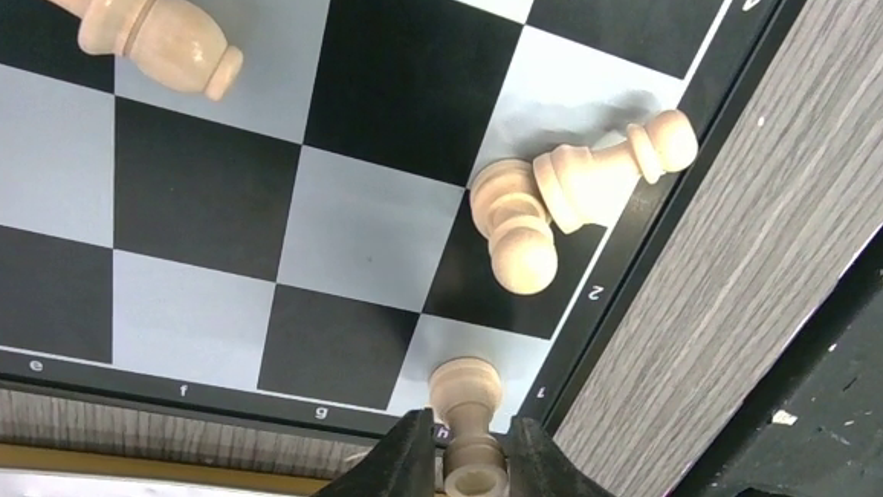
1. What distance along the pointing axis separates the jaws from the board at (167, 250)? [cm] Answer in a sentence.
For the fingertips to be even with the board at (167, 250), the arm must advance 1.7 centimetres.
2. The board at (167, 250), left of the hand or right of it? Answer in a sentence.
With respect to the fingers, the board at (167, 250) is located on the left.
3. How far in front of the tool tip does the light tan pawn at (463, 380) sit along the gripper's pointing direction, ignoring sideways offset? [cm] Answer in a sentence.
Counting only the direction the gripper points, the light tan pawn at (463, 380) is ahead of the jaw tips by 1.1 centimetres.
